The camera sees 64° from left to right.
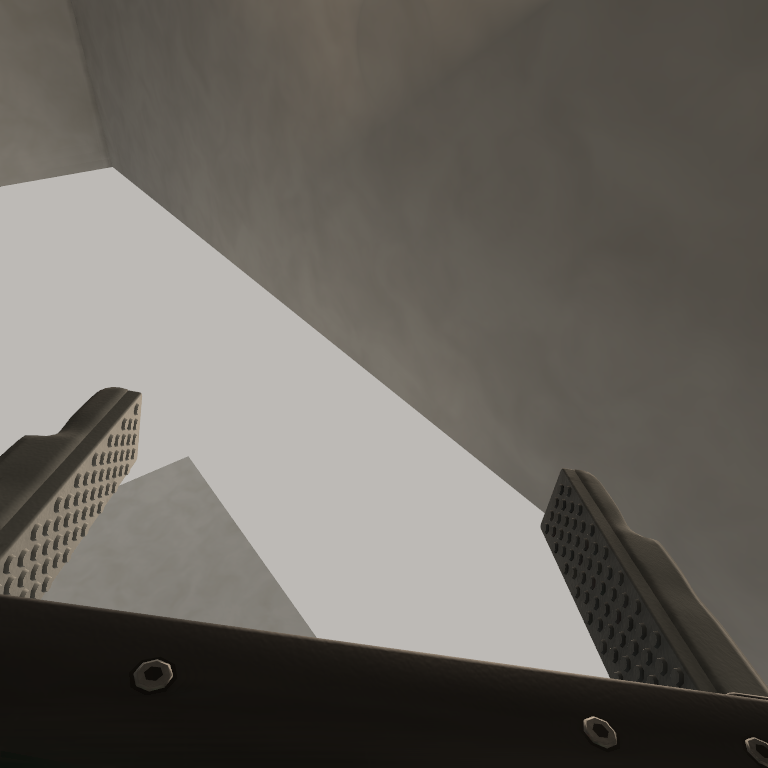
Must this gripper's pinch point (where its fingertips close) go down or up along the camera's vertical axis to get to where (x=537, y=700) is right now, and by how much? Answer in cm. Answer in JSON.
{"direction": "down", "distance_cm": 1.6}

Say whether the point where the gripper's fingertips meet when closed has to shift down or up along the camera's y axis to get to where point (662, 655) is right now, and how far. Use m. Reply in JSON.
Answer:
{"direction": "down", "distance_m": 0.027}

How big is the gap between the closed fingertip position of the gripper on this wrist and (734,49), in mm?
1715

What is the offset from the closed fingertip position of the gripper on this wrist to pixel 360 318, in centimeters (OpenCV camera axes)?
(-11.9, -37.6, 314.3)

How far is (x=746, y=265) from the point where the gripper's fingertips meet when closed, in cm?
173.6

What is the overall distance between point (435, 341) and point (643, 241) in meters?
1.173

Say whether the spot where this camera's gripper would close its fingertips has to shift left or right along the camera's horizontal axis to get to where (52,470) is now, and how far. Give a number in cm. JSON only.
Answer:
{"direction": "left", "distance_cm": 5.4}

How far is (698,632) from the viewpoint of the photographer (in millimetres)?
111

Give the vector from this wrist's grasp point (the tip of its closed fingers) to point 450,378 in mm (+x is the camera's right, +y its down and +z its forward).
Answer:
(316, -47, 2662)

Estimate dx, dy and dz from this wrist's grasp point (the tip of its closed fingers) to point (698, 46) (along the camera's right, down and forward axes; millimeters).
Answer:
(776, -845, 1326)

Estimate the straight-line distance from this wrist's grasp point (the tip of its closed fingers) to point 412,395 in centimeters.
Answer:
299.3

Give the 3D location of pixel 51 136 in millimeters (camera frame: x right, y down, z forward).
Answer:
(-3241, -2412, 5948)

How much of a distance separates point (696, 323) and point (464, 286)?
0.978 m

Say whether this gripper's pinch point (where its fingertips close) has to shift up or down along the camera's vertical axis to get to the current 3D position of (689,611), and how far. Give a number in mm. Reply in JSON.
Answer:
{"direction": "down", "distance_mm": 22}

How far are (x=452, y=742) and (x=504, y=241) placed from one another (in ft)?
7.516

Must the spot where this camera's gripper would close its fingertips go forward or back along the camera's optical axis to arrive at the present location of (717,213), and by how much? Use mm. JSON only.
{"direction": "forward", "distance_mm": 1430}

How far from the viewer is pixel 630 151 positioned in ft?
5.663

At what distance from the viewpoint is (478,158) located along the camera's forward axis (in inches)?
86.68

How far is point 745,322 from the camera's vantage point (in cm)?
163.5

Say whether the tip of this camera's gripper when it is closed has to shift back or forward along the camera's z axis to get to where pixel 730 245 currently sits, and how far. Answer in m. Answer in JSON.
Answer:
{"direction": "forward", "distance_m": 1.432}
